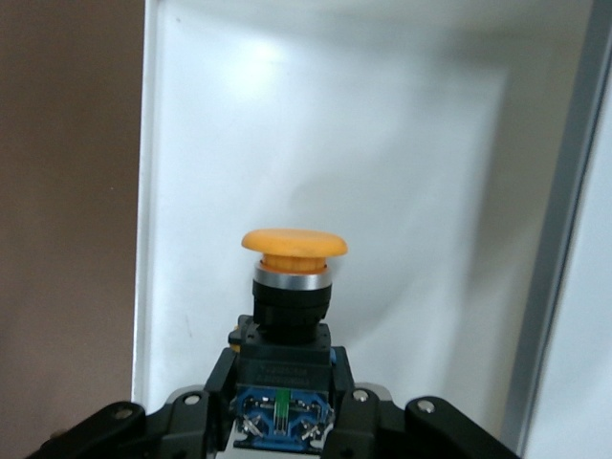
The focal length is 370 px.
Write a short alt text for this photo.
A gripper holds a mushroom-shaped push button switch over a shiny white surface.

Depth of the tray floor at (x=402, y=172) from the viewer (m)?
0.183 metres.

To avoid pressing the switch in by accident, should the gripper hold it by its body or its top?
Body

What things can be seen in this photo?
A push button switch with an orange top, black gripper fingers, a white surface with a grey edge, and a brown area on the left.

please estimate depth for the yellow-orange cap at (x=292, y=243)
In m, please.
0.132 metres.

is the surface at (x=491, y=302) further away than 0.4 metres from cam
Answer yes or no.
No.

